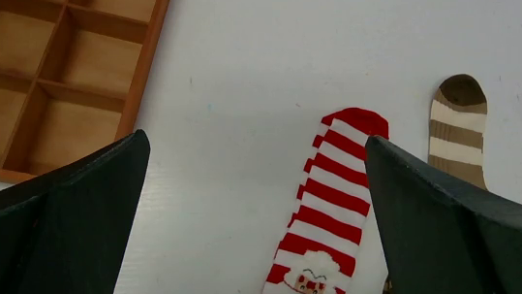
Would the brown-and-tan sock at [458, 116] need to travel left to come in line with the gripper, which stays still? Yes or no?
Yes
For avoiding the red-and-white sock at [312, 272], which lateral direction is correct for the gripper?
left
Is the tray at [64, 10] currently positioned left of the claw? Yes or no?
Yes
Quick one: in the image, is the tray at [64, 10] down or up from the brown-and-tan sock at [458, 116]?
up
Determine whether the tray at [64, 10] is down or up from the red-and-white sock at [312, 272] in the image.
up
